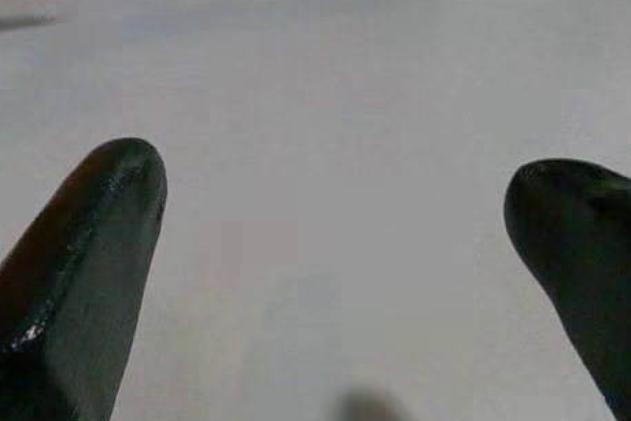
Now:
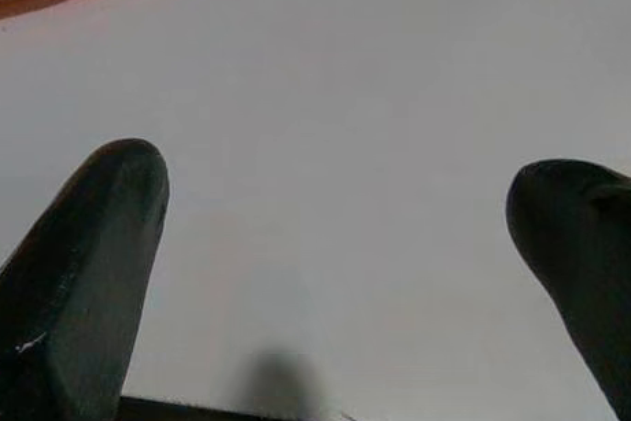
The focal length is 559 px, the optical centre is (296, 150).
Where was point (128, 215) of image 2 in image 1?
on the gripper
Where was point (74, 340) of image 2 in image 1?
on the gripper
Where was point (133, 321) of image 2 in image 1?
on the gripper
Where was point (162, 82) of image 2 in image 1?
hidden
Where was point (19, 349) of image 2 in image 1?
on the gripper
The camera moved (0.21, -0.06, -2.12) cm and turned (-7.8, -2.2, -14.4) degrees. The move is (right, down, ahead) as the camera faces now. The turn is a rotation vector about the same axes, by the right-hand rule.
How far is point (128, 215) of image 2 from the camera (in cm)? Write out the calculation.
Same point in image 1: it moves with the camera, so can't triangulate
Depth by eye ≈ 8.0 cm
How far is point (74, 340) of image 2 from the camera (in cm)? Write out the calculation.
Same point in image 1: it moves with the camera, so can't triangulate
Depth by eye ≈ 6.2 cm
